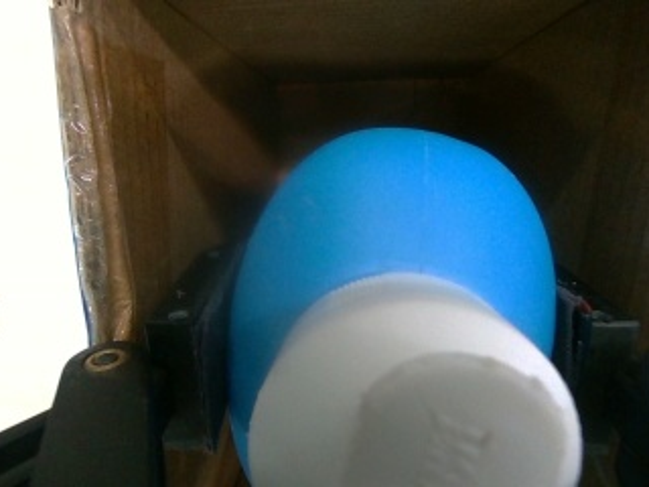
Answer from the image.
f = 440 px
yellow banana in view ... False.
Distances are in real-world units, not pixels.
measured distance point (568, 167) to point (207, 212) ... 7.7 cm.
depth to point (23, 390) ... 27.2 cm.
